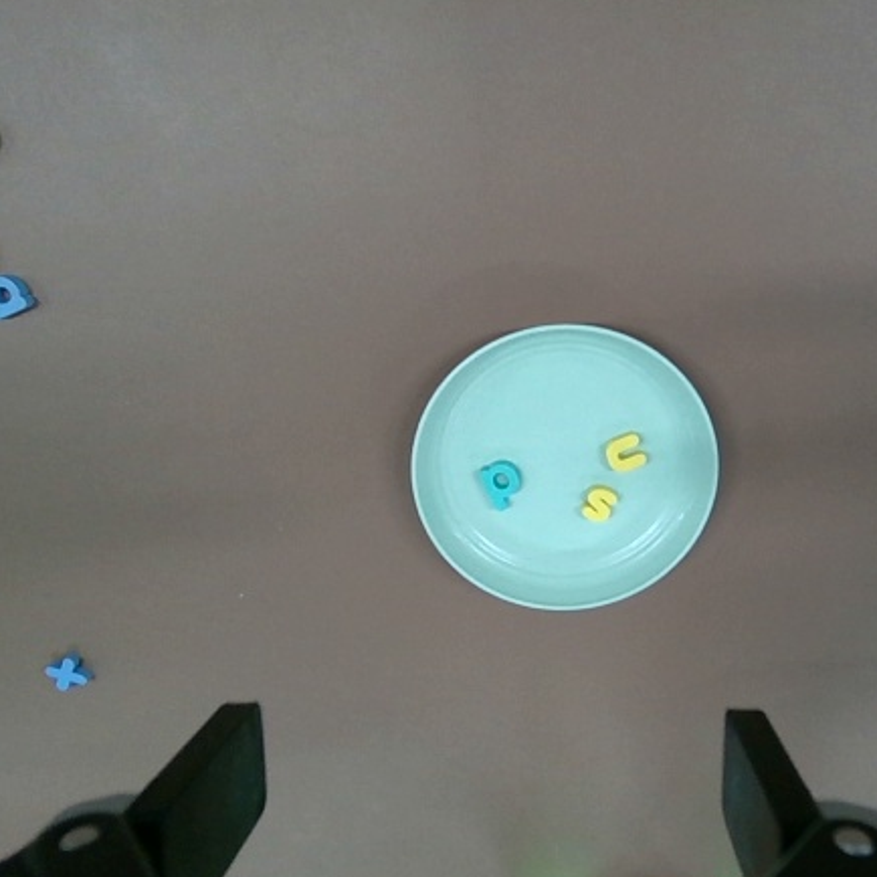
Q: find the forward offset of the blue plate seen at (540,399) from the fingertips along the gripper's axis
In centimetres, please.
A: 35.1 centimetres in the pointing direction.
